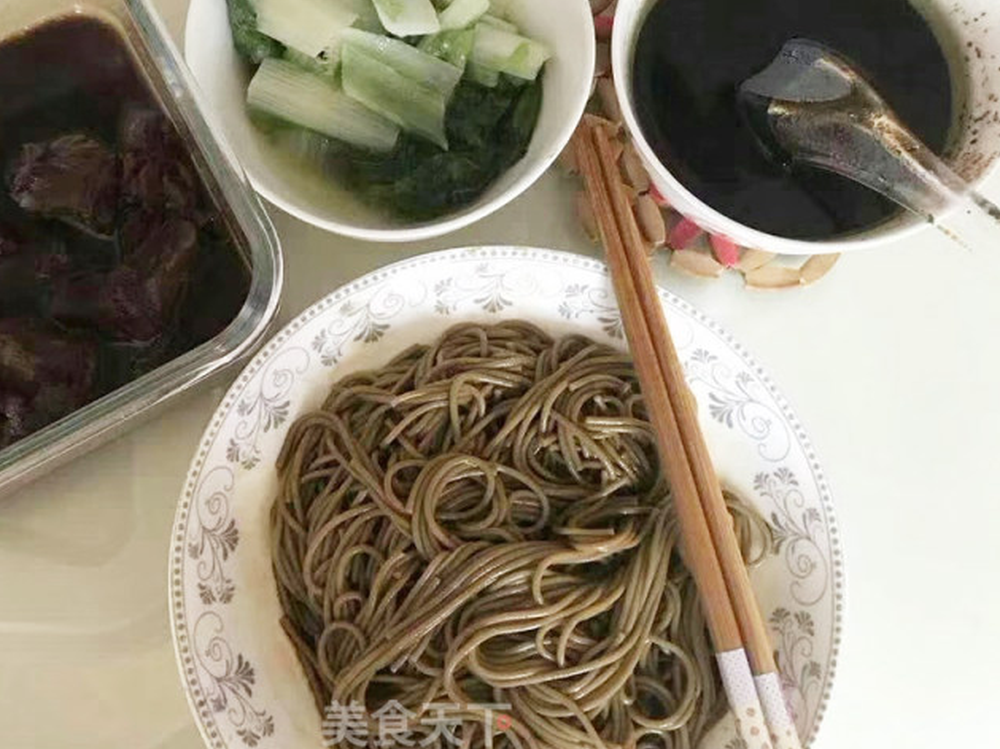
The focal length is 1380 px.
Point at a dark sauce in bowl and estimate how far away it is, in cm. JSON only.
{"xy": [741, 45], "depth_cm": 38.2}
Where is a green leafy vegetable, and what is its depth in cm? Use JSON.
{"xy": [385, 78], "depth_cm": 38.6}
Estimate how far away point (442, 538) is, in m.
0.384
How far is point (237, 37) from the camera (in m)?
0.388
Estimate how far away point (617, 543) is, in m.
0.378
